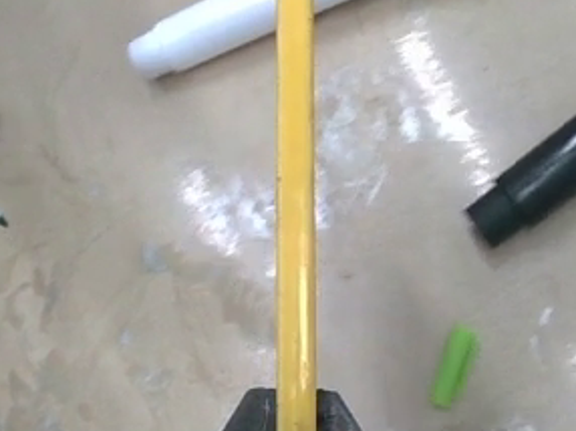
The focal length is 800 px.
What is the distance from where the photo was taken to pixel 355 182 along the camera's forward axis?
1.456 ft

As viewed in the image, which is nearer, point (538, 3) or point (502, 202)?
point (502, 202)

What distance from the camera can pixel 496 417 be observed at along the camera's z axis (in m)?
0.380

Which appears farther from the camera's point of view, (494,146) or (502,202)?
(494,146)

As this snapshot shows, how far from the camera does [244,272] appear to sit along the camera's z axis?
449 millimetres

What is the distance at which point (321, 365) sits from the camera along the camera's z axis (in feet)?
1.374

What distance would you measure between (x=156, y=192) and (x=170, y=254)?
0.041 meters

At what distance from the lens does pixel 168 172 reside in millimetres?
485

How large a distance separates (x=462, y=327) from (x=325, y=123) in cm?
14.4

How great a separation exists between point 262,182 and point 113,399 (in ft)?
0.499

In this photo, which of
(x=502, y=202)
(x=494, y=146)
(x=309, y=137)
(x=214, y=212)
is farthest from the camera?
(x=214, y=212)

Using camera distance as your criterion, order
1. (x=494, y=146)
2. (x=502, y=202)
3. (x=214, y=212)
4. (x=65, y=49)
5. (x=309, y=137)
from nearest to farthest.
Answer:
(x=309, y=137) → (x=502, y=202) → (x=494, y=146) → (x=214, y=212) → (x=65, y=49)

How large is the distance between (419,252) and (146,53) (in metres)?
0.203

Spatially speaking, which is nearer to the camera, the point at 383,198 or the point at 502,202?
the point at 502,202

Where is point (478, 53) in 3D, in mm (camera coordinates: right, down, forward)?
(104, -88, 444)

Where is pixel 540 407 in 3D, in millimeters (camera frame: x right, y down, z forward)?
(123, 93, 375)

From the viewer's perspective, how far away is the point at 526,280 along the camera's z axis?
397 mm

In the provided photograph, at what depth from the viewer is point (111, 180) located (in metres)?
0.497

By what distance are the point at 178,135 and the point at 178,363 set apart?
0.456ft

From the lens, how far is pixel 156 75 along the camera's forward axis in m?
0.497

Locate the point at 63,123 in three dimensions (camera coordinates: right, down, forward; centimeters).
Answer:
(-14.4, -5.8, 52.3)

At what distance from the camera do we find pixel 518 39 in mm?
439

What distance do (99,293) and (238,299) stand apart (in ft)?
0.297
